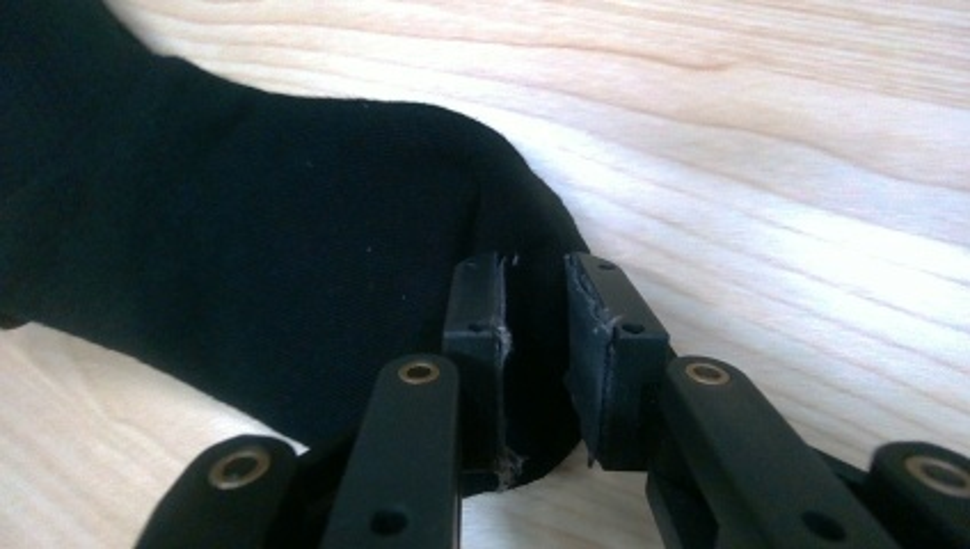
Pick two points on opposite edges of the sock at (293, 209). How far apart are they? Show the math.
Real size ≈ 8.0 cm
Edge pixels: (233, 404), (327, 100)
Size in pixels = √((327 − 233)² + (404 − 100)²) = 318 px
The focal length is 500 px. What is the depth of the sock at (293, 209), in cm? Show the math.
Distance = focal length × real size / size in pixels = 500 × 8.0 / 318 = 12.6 cm
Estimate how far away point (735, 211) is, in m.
0.11
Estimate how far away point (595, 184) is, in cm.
12.1
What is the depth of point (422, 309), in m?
0.10
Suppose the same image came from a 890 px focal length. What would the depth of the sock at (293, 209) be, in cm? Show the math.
Distance = focal length × real size / size in pixels = 890 × 8.0 / 318 = 22.4 cm
